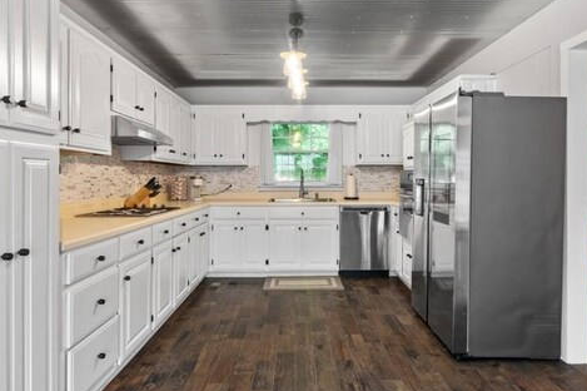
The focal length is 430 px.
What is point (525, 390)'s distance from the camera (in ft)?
8.11

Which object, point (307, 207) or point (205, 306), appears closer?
point (205, 306)

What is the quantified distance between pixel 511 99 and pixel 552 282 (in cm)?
122

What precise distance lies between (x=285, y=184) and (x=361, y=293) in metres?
2.00

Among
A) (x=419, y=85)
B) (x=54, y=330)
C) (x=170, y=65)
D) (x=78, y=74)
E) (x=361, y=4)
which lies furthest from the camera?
(x=419, y=85)

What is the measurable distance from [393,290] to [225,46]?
3.03 meters

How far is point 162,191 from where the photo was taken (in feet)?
17.2

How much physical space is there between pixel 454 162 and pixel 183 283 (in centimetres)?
258

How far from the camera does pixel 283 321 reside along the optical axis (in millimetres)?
3639

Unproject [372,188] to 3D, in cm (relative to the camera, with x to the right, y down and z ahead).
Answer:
(107, -10, 585)

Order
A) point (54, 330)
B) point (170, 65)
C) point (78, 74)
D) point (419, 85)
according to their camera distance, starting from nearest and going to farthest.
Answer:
point (54, 330) < point (78, 74) < point (170, 65) < point (419, 85)

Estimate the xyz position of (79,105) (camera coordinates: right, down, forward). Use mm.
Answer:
(-1294, -543, 2613)

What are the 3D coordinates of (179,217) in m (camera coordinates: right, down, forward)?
(-0.99, 0.19, 3.78)

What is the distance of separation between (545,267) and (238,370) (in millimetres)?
2081

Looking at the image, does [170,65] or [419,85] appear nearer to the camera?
[170,65]

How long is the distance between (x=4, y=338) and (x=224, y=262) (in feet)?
11.7

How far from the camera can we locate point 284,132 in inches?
232

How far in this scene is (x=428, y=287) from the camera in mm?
3394

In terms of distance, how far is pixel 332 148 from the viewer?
586 centimetres

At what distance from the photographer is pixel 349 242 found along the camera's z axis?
5150mm

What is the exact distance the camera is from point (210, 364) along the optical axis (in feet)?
9.27

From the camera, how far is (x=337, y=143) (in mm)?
5845

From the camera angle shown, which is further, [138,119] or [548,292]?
[138,119]
